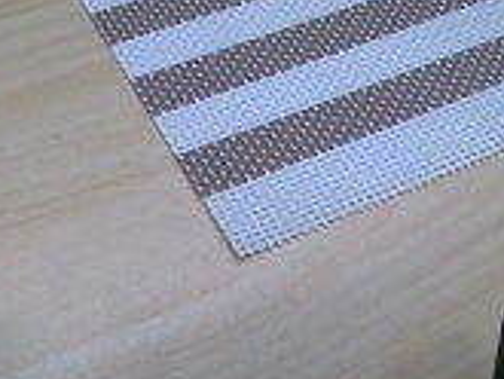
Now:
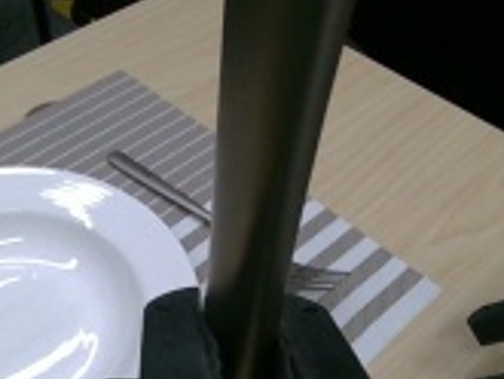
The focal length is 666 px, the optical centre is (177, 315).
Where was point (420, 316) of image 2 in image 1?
out of view
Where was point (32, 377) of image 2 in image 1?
out of view
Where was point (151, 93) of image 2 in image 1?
out of view
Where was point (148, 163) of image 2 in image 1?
out of view
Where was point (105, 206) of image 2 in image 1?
out of view
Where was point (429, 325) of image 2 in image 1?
out of view
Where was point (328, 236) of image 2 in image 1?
out of view
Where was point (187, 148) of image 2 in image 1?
out of view
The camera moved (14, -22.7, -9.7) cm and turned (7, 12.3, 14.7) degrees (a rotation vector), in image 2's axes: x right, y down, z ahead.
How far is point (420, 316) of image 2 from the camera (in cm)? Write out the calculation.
Same point in image 1: out of view, so can't triangulate
Depth by eye ≈ 40.1 cm
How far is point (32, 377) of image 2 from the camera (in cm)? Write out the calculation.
Same point in image 1: out of view, so can't triangulate
Depth by eye ≈ 35.4 cm
